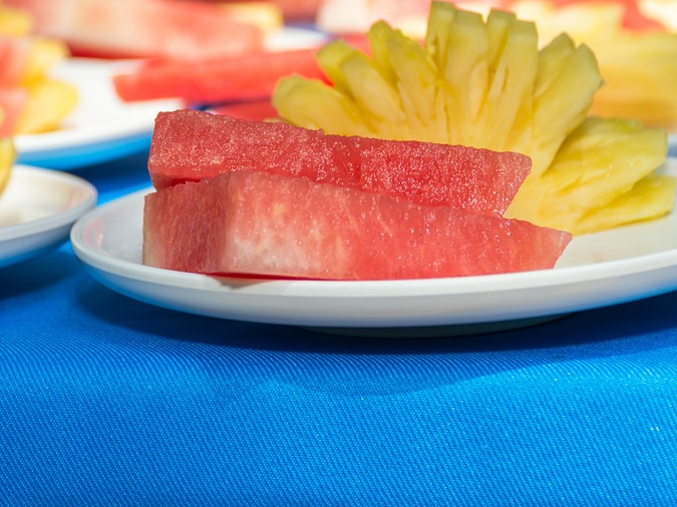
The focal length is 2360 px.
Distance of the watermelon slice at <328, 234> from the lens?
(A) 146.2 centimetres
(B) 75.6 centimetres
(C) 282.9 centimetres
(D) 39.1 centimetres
B
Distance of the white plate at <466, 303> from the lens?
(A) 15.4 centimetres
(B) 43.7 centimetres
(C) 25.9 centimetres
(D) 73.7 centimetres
D
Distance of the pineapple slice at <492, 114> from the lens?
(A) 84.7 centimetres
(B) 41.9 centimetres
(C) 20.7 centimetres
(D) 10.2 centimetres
A
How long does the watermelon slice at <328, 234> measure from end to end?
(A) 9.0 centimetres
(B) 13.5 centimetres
B
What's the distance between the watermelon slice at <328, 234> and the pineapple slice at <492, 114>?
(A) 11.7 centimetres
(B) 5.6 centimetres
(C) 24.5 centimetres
A
